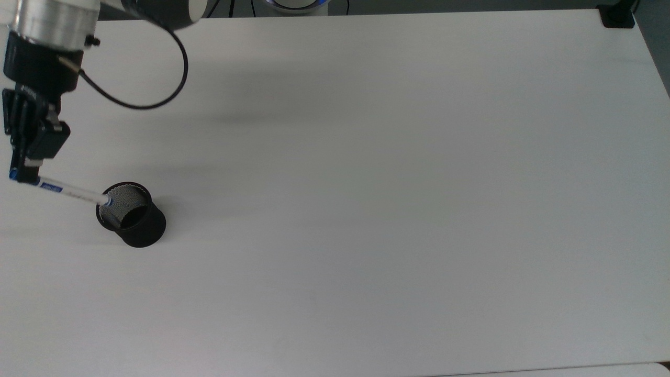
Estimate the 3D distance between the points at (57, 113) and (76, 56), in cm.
6.9
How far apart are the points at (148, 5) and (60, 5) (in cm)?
10.2
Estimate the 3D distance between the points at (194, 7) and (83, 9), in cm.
12.7
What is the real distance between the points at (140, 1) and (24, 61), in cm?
14.7
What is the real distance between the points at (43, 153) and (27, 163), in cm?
2.7
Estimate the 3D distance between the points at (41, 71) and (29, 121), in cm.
6.5
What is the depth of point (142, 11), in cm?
58.5
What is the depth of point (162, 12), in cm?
56.8
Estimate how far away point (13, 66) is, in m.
0.509
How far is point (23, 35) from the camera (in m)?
0.507
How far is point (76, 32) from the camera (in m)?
0.513
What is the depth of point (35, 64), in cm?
50.9
